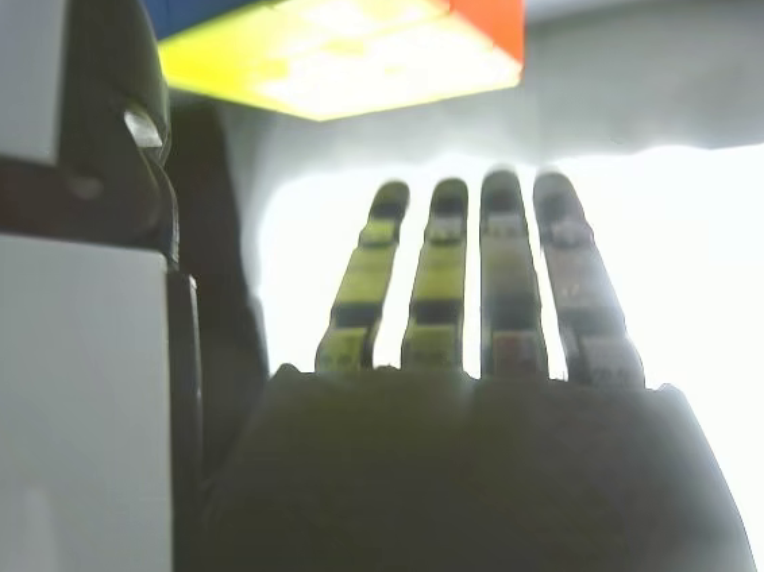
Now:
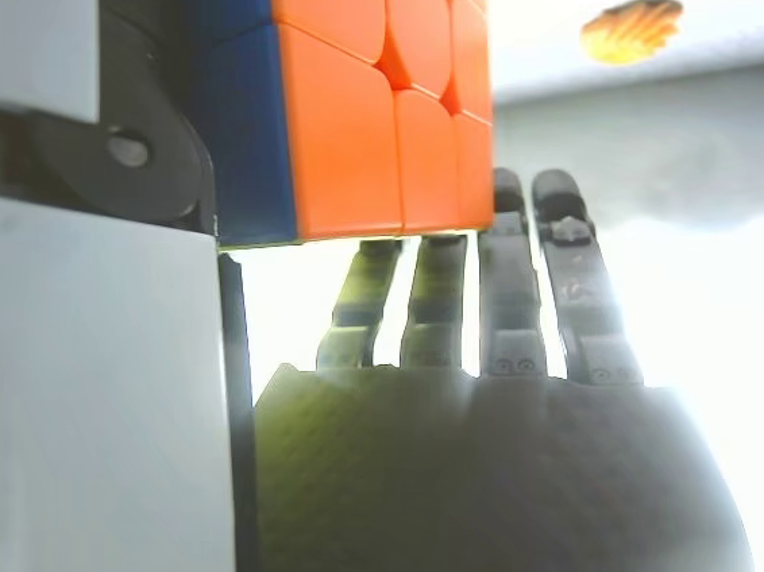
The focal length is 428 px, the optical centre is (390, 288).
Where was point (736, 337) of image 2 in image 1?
[749, 254]
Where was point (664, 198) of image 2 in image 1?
[686, 118]
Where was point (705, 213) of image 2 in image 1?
[725, 132]
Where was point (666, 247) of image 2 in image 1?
[684, 166]
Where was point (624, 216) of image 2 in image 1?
[645, 138]
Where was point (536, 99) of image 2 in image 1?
[562, 21]
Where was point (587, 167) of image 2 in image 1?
[611, 89]
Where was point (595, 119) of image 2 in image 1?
[621, 40]
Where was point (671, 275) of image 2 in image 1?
[688, 194]
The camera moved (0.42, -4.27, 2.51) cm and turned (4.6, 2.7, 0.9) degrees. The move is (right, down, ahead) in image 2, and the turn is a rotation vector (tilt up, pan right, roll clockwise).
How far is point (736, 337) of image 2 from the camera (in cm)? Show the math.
Match in image 1: (749, 254)
Lens distortion: too large to triangulate
Estimated depth ≈ 31.6 cm
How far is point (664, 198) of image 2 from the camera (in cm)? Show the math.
Match in image 1: (686, 118)
Lens distortion: too large to triangulate
Estimated depth ≈ 33.0 cm
